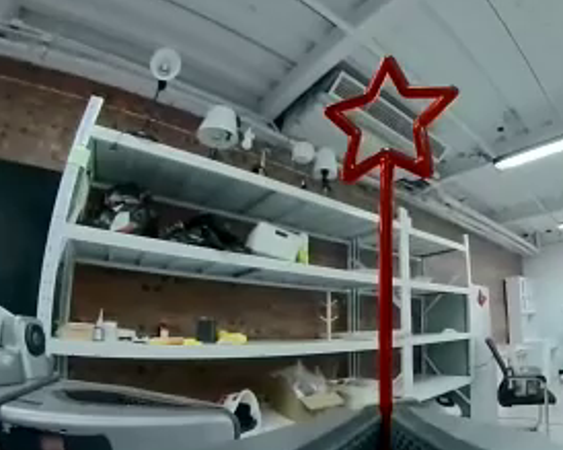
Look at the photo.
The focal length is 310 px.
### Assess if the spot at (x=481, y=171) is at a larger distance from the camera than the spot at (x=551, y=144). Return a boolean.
true

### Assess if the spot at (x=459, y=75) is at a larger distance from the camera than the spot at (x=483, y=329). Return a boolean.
false

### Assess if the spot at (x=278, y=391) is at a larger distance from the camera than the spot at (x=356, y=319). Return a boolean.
false

